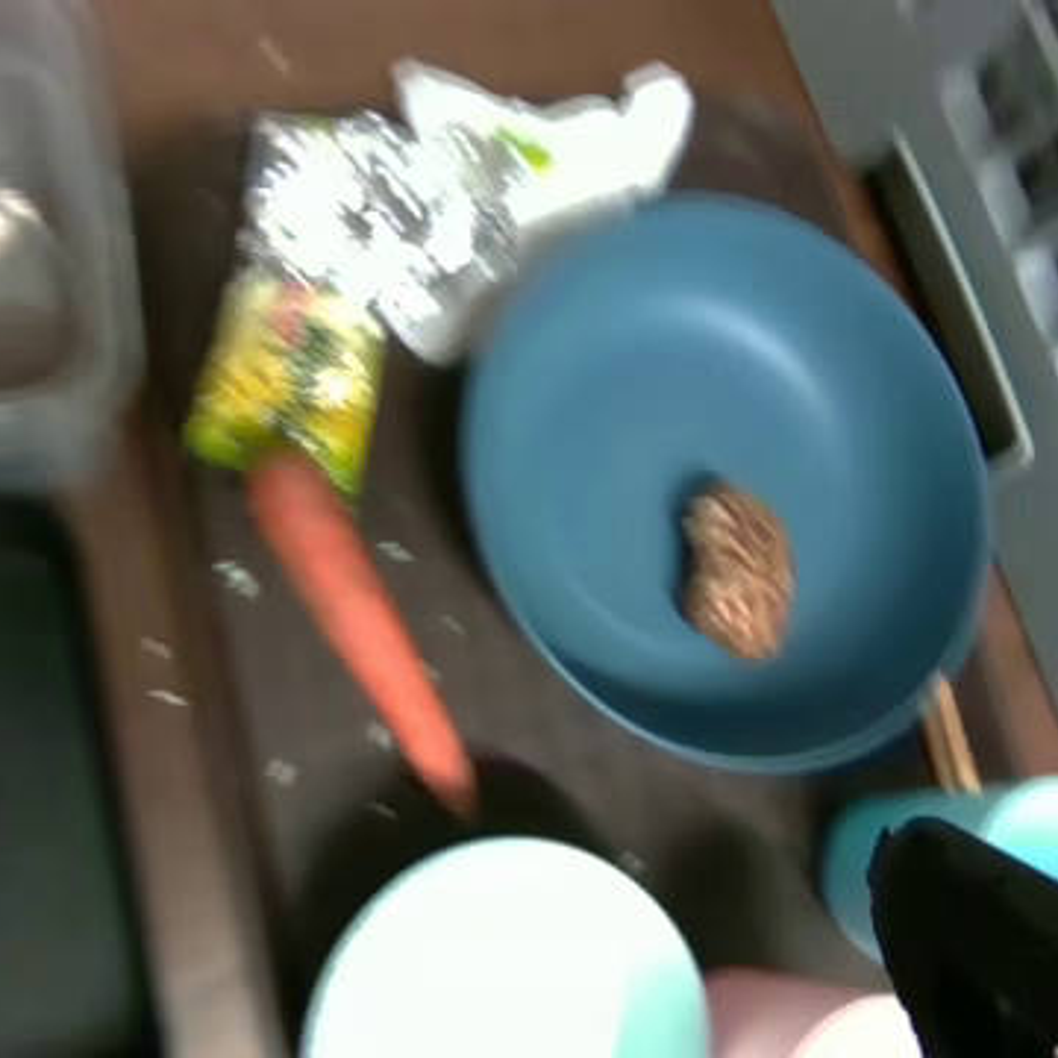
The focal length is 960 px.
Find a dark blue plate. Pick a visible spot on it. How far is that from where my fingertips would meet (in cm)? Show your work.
Where the fingertips would meet: pixel (420, 867), depth ≈ 9.5 cm
Dark blue plate: pixel (706, 354), depth ≈ 38.3 cm
Ahead = object depth − fingertip depth = 38.3 − 9.5 = 28.8 cm
Right of the fingertips ≈ 11.2 cm
Down from the fingertips ≈ -10.4 cm
Distance = √(ahead² + right² + down²) = √(28.8² + 11.2² + (-10.4)²) = 32.6 cm
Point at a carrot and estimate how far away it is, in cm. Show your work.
Pixel: (301, 515)
Edges: (268, 456), (472, 813)
Apparent span = √((472 − 268)² + (813 − 456)²) = 411 px
Physical span ≈ 13.5 cm
Distance = focal length × physical span / apparent span = 960 × 13.5 / 411 = 31.5 cm
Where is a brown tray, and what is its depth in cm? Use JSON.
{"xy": [706, 833], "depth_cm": 34.5}
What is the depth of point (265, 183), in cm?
33.7
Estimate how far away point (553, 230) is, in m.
0.370
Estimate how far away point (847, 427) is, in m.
0.380
